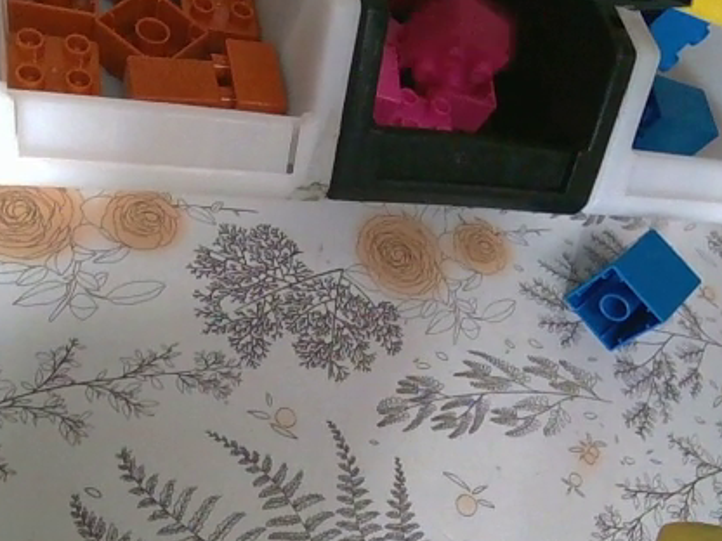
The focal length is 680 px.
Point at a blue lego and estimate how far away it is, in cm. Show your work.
Location: (646, 283)
Edges: (589, 329), (681, 257)
Span in the image = √((681 - 589)² + (329 - 257)²) = 117 px
Physical span ≈ 4.9 cm
Depth = focal length × physical span / span in the image = 680 × 4.9 / 117 = 28.5 cm
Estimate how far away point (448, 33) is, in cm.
30.3
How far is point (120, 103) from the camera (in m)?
0.213
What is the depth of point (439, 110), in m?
0.295
